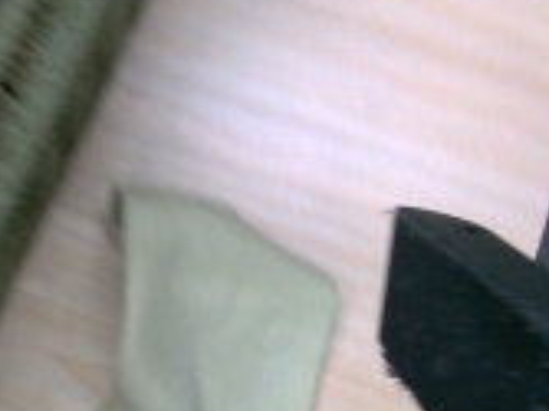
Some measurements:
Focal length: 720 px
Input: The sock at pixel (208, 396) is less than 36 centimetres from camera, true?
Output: Yep
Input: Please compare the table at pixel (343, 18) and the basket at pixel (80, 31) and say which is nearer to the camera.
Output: The basket
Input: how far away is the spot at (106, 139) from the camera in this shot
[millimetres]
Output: 255 millimetres
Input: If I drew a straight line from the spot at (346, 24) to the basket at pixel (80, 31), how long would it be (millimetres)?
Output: 127 millimetres
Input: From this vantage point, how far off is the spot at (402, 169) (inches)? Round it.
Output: 11 inches
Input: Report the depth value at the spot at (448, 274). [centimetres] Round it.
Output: 9 centimetres
